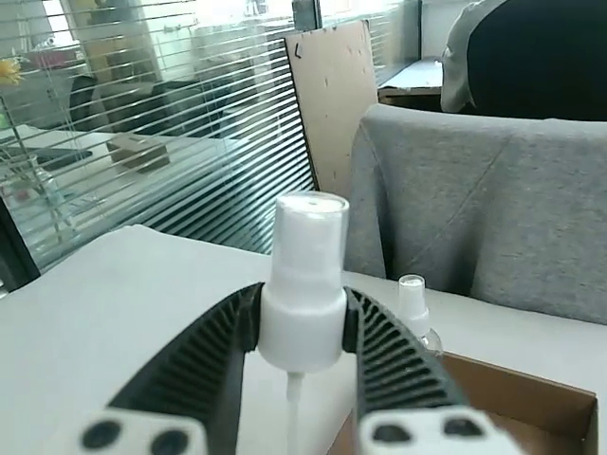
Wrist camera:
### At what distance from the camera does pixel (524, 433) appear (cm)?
34.8 cm

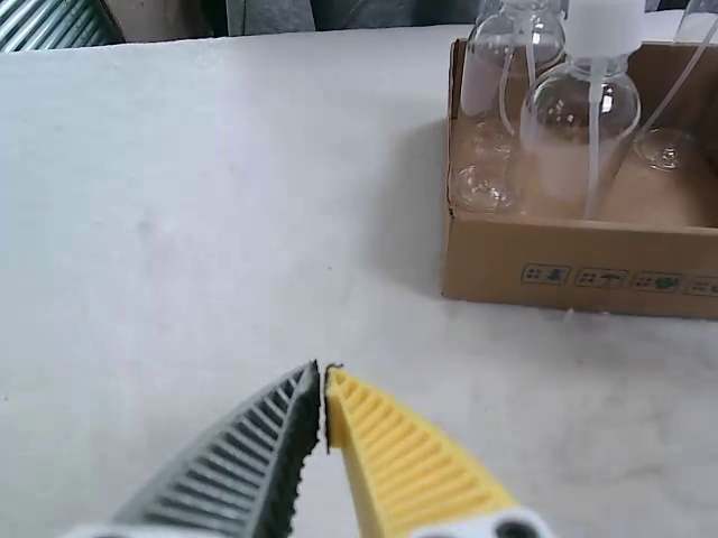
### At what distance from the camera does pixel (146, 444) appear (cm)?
20.8 cm

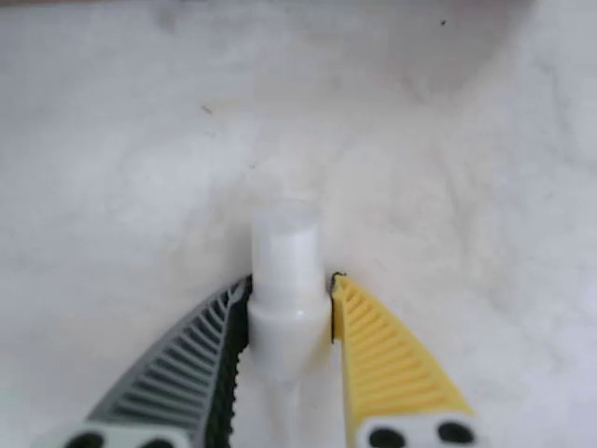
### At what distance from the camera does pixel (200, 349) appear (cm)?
9.3 cm

